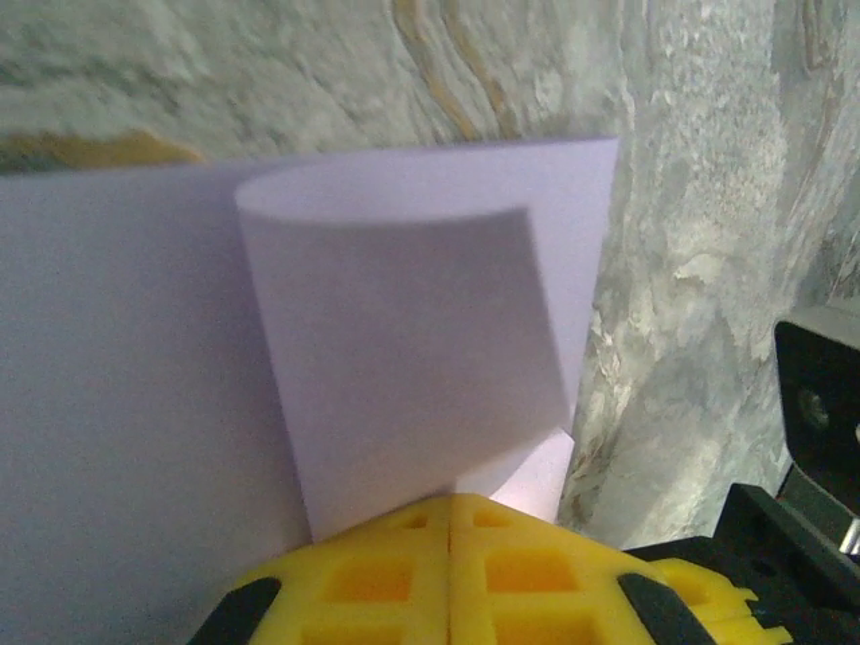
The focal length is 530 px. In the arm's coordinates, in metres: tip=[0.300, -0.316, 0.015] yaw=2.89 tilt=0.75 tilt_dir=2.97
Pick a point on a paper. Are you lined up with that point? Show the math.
Paper: pixel (403, 350)
Spot straight below the gripper: (441, 520)
Offset right in the image ≈ -0.008 m
Offset up in the image ≈ 0.036 m
Image right, in the arm's axes = (cos(yaw), sin(yaw)) = (cos(2.89), sin(2.89)) = (-0.969, 0.249)
Image up, in the arm's axes = (-sin(yaw), cos(yaw)) = (-0.249, -0.969)
Move = offset right * image right + offset up * image up = -0.008 * (-0.969, 0.249) + 0.036 * (-0.249, -0.969) = (-0.001, -0.037) m
Goal = tip + move = (0.300, -0.316) + (-0.001, -0.037) = (0.299, -0.353) m
Length of the move = sqrt((-0.001)^2 + (-0.037)^2) = 0.037 m
Lined up (within 0.02 m)? 0.037 >= 0.02, so no
